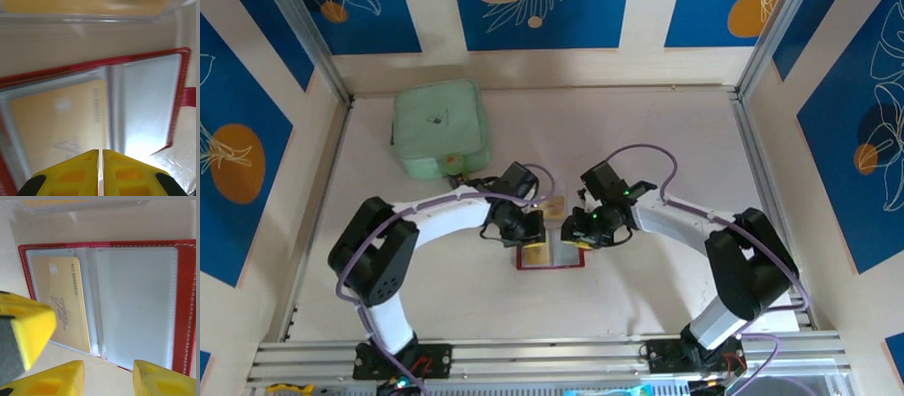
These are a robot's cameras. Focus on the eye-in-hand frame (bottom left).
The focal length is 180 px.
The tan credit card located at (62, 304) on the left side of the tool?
yes
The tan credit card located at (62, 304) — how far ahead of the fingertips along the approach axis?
roughly 7.0 cm
